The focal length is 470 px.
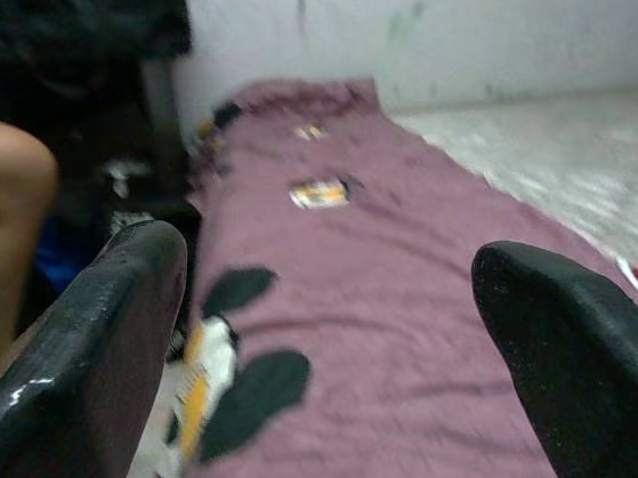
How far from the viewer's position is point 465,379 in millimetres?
329

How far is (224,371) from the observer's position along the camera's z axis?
1.306 ft

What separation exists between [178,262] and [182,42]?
3.466 feet

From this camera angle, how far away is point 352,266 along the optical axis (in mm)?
505

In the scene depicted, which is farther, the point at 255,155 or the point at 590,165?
the point at 255,155

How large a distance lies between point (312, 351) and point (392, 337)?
66mm

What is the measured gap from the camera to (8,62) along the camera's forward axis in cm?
88.7

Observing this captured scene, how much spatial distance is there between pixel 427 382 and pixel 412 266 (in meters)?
0.182

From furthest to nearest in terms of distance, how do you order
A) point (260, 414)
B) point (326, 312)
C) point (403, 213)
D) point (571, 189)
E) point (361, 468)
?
point (571, 189), point (403, 213), point (326, 312), point (260, 414), point (361, 468)

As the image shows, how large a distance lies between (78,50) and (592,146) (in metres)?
1.067

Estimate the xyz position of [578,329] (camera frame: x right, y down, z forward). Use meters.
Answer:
(0.038, 0.013, 0.069)

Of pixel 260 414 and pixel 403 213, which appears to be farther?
pixel 403 213

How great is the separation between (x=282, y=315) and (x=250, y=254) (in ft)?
0.523

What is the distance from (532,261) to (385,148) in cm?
90.4

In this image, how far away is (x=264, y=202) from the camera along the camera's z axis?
2.453ft

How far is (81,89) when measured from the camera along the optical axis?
0.938m

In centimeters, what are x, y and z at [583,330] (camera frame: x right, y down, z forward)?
(3.8, 1.3, 6.8)

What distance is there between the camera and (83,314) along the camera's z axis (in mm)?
62

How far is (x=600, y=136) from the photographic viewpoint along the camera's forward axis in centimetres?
104.4

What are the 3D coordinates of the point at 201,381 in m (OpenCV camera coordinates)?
(-0.106, 0.128, 0.415)

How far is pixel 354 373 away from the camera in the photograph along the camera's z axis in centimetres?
34.5

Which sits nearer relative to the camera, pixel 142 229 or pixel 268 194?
pixel 142 229

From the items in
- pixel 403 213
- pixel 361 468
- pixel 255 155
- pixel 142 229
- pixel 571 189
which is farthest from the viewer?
pixel 255 155
